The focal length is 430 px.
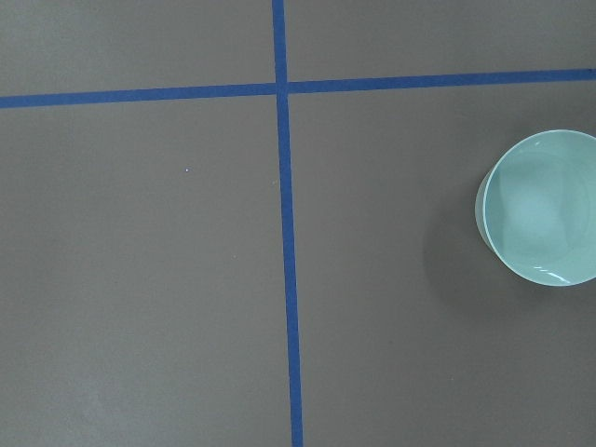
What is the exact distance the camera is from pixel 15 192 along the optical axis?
382 millimetres

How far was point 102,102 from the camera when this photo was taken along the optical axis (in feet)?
1.241

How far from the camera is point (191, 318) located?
38.4cm

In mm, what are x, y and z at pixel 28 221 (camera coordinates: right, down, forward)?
(-239, -4, 383)

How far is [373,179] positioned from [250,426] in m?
0.246

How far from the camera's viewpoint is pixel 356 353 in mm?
383

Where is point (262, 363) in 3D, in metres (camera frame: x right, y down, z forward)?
(-0.032, 0.123, 0.384)

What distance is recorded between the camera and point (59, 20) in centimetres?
37.6

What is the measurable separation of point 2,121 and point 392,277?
14.60 inches

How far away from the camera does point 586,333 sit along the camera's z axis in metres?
0.380

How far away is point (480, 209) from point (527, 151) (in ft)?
0.231

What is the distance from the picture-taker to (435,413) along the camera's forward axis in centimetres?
38.4

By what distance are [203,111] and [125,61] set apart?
0.081 meters

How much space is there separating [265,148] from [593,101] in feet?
0.944

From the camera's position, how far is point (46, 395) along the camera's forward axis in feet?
1.272

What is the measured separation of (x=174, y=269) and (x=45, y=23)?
0.243 m

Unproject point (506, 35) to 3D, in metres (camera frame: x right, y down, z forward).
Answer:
(0.180, -0.164, 0.372)

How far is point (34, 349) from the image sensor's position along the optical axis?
0.386m
